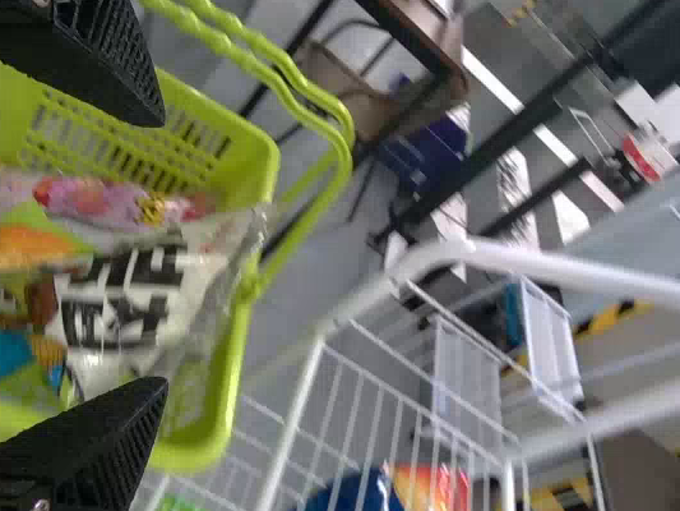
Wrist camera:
distance from camera to point (439, 224)? Measure in meters. Tell me briefly.
Answer: About 2.74 meters.
Given point (648, 456) and point (664, 376), return the one closer to the camera. Tell me briefly.
Answer: Point (648, 456) is in front.
Compute the depth of point (540, 318) in camera coordinates. Measure in meters. Tell me briefly.
Answer: I'd estimate 1.77 meters.
In this picture, how far from the camera is point (621, 64)? Measure in meters. Tell me briefly.
Answer: Maybe 1.54 meters.
How far off is point (648, 456) from point (540, 318)? Measure in meters. Tell me briefly.
Answer: 0.69 meters
